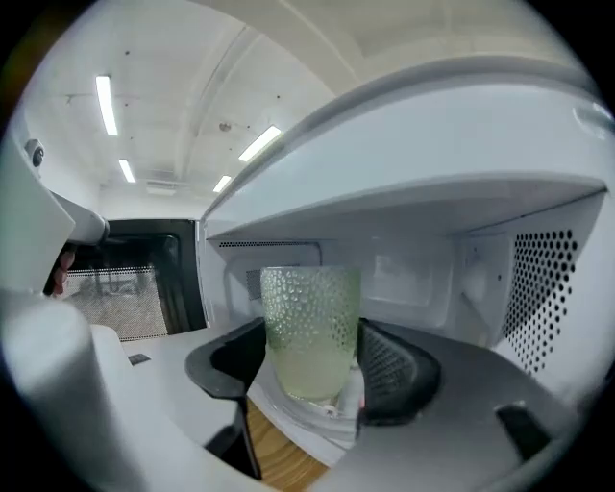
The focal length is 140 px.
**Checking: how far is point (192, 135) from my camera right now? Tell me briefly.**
The estimated depth of point (192, 135) from the camera is 2.37 meters.

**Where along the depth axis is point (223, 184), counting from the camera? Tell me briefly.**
From the lens, point (223, 184) is about 4.24 meters away.

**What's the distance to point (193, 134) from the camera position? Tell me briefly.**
From the viewpoint of this photo, point (193, 134) is 2.35 meters away.

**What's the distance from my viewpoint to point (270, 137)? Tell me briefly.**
The camera sees point (270, 137) at a depth of 2.32 meters.

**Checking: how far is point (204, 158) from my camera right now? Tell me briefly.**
Point (204, 158) lies at roughly 3.44 meters from the camera.

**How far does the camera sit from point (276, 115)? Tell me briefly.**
The camera is separated from point (276, 115) by 2.57 meters.

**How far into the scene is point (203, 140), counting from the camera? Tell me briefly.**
Measured from the camera, point (203, 140) is 2.77 meters away.

